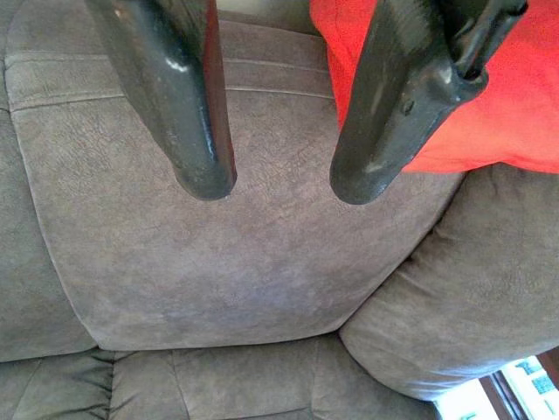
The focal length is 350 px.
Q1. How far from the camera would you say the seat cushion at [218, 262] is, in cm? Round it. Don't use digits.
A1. forty-two centimetres

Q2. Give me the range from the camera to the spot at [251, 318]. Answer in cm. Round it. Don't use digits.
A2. fifty-six centimetres

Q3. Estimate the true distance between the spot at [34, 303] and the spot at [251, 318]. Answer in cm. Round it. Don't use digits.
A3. thirty-one centimetres

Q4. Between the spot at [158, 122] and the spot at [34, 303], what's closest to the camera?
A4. the spot at [158, 122]

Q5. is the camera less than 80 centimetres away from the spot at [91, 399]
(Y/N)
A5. Y

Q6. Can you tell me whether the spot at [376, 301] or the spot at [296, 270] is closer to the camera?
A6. the spot at [296, 270]

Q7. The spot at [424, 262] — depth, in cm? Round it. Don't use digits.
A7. forty-eight centimetres

